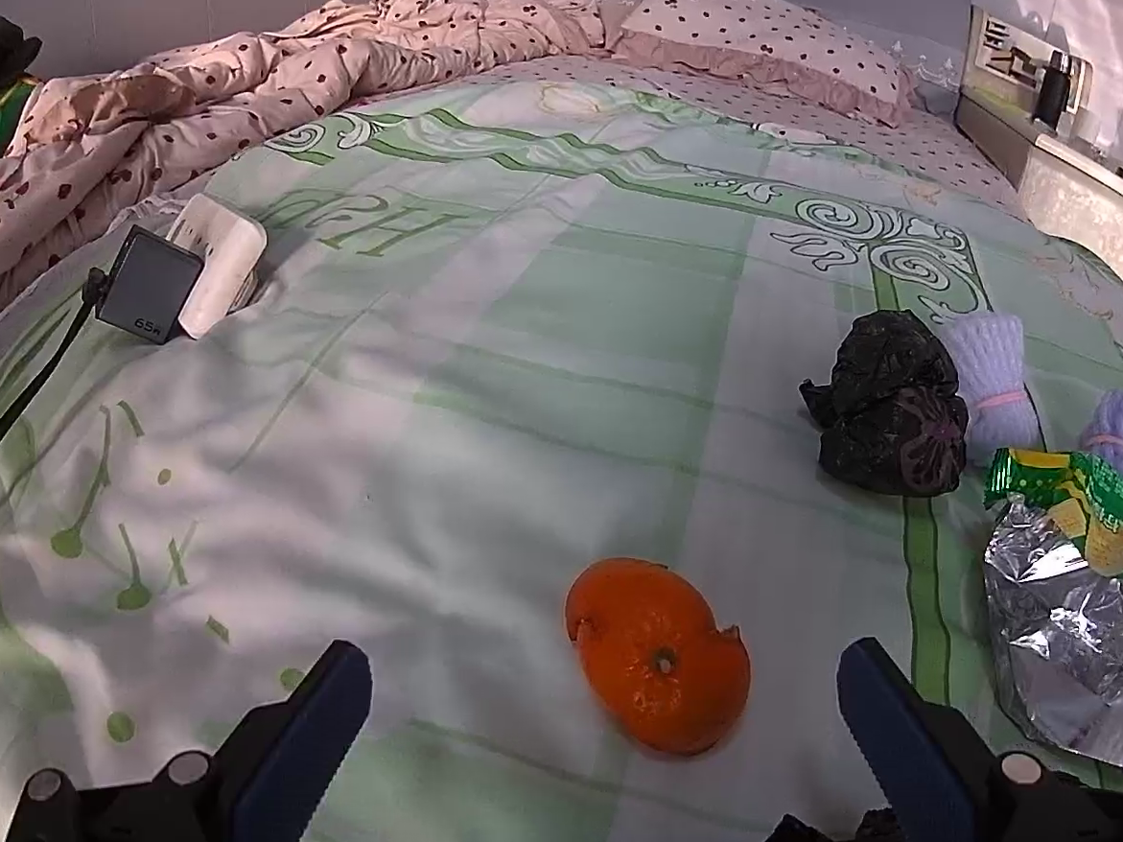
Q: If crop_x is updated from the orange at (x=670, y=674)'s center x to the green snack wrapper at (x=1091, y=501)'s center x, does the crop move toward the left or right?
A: right
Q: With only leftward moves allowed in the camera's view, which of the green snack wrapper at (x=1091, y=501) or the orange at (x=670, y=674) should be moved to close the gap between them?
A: the green snack wrapper
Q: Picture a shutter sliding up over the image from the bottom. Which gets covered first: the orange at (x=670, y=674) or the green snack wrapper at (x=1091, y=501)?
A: the orange
